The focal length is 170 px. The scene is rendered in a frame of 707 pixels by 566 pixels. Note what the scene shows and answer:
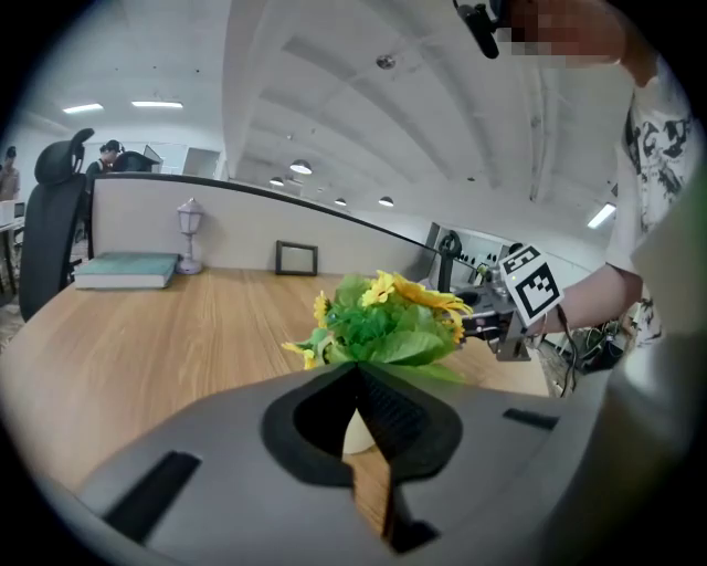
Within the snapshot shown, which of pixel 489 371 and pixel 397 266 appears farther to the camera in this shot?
pixel 397 266

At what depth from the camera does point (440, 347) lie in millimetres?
121

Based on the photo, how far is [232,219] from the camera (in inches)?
15.97

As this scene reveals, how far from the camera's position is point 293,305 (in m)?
0.357

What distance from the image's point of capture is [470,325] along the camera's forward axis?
7.67 inches

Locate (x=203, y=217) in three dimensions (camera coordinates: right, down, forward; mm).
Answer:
(-418, -174, 352)

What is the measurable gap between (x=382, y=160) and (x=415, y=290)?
559.8 cm

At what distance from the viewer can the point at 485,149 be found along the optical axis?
97.55 inches

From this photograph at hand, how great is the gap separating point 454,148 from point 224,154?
5.487 metres

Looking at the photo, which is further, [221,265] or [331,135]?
[331,135]

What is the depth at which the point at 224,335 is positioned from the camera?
8.11 inches

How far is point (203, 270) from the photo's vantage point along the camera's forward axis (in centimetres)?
37.5

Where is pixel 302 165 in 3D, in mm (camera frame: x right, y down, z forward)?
(-1187, -2611, 3257)

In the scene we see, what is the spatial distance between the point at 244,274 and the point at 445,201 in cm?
605.2

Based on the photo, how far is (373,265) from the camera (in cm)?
84.7

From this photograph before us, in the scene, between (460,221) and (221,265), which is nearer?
(221,265)

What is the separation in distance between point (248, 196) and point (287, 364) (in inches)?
18.52
